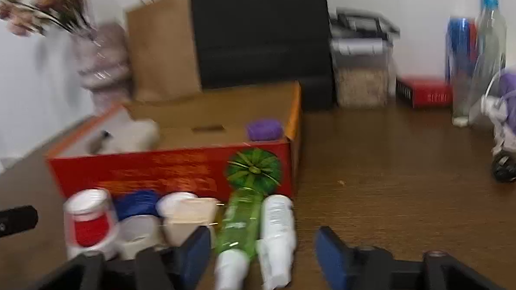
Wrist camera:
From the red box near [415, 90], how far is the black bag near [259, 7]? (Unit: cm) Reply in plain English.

Taking depth into account, the red box near [415, 90] and the black bag near [259, 7] are 31.0 centimeters apart.

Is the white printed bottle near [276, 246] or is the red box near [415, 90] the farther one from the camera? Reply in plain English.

Comparing the red box near [415, 90] and the white printed bottle near [276, 246], the more distant object is the red box.

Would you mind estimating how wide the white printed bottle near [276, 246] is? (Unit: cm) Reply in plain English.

The width of the white printed bottle near [276, 246] is 3.1 centimeters.

